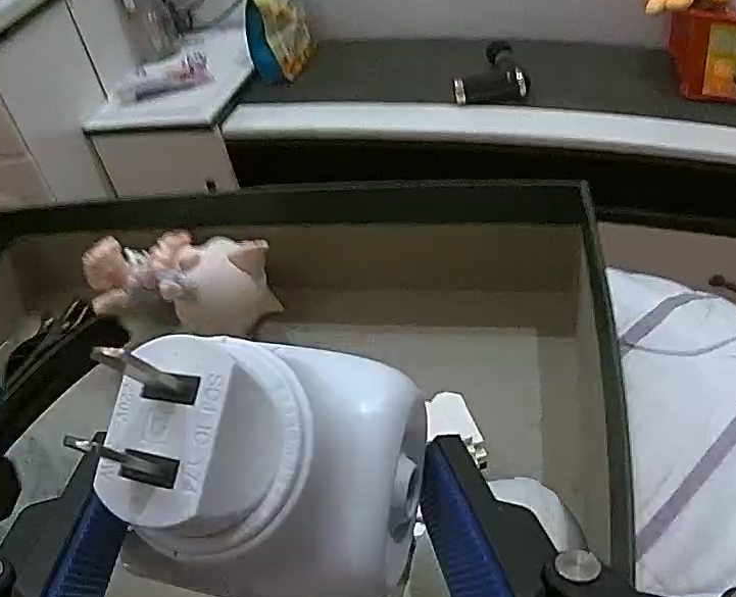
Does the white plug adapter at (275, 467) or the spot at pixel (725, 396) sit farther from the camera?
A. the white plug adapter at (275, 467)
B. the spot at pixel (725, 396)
B. the spot at pixel (725, 396)
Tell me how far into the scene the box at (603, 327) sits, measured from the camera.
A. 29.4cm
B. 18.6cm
B. 18.6cm
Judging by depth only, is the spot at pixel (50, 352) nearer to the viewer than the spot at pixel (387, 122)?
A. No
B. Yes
B. Yes
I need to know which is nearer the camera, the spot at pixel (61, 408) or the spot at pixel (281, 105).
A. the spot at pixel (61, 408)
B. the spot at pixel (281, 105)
A. the spot at pixel (61, 408)
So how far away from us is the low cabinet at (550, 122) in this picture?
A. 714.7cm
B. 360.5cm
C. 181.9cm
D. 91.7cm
D. 91.7cm
